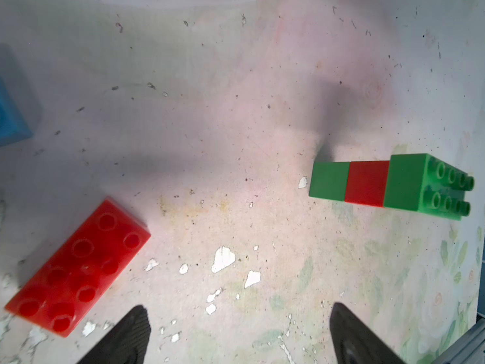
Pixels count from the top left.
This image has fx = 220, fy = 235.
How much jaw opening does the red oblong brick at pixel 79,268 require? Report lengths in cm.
3.1 cm
